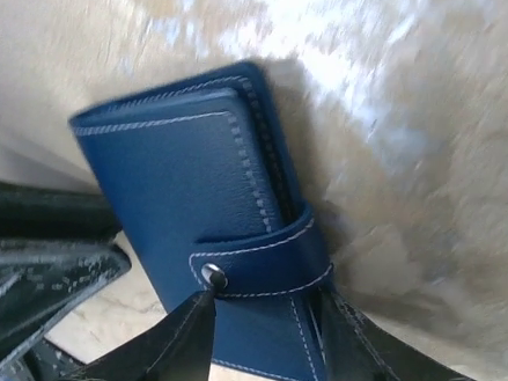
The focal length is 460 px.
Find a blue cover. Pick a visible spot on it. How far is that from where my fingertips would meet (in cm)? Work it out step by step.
Where the fingertips would meet: at (266, 301), depth ~ 14.9 cm
Blue cover: at (188, 158), depth ~ 12.7 cm
Ahead = object depth - fingertip depth = 12.7 - 14.9 = -2.2 cm
Right of the fingertips ~ -2.2 cm
Down from the fingertips ~ -4.3 cm
Straight-line distance = sqrt(ahead**2 + right**2 + down**2) = sqrt((-2.2)**2 + (-2.2)**2 + (-4.3)**2) = 5.3 cm
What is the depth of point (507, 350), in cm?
12.8
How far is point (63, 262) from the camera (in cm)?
15.7
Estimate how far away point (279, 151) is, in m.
0.119
